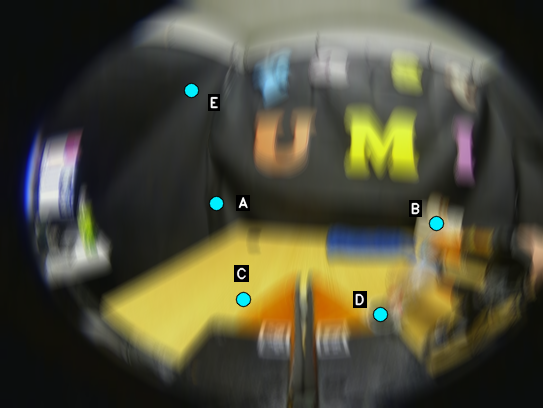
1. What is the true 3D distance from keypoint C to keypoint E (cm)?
107cm.
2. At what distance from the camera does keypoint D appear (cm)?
17cm.
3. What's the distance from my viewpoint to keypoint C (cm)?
31cm.
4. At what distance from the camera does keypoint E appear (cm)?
73cm.
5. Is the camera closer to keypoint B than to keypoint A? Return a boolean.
True
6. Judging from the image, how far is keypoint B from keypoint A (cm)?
100cm.
